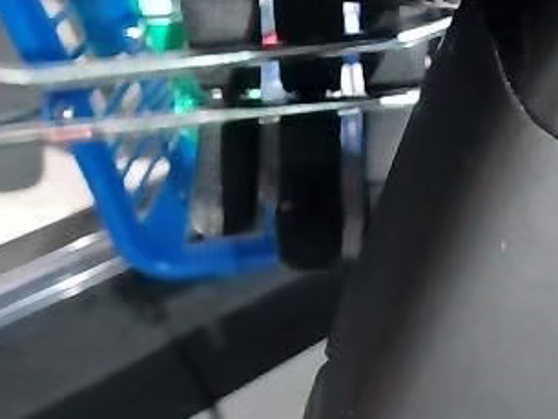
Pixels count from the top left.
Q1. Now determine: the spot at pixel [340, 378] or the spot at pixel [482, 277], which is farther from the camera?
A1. The spot at pixel [340, 378]

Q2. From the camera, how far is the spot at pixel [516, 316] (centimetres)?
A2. About 7.9 centimetres

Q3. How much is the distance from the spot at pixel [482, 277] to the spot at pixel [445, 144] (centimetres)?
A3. About 1.9 centimetres

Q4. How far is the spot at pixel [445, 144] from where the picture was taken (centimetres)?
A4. About 7.8 centimetres

